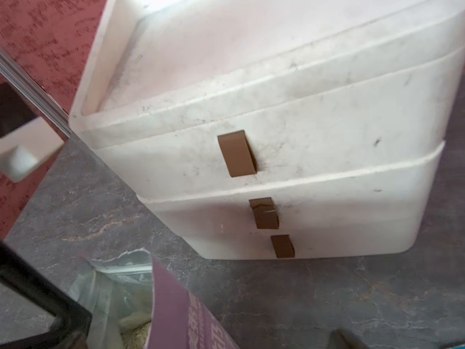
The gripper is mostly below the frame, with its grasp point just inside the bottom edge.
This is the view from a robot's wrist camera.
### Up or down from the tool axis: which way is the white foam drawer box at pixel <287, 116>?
up

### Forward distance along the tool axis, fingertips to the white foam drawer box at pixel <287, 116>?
115 mm

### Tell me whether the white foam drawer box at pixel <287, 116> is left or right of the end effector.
right

